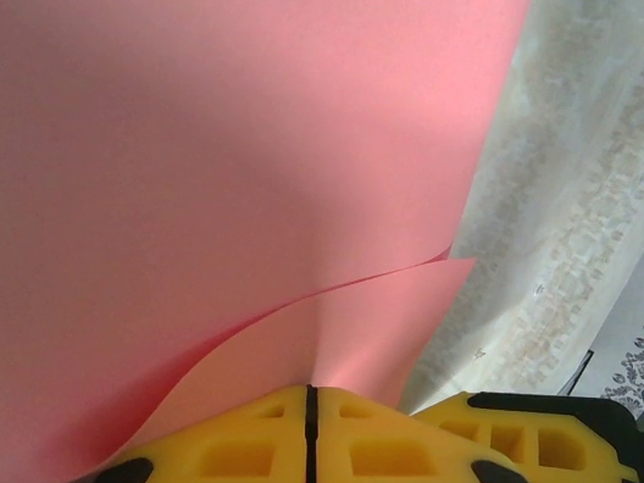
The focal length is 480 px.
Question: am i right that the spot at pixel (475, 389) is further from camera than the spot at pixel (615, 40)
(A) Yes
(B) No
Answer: A

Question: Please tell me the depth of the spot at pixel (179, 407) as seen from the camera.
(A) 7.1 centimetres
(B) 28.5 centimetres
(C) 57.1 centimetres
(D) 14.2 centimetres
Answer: A

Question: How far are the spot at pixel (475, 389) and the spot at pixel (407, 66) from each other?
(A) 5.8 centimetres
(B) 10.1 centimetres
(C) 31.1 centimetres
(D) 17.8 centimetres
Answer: D

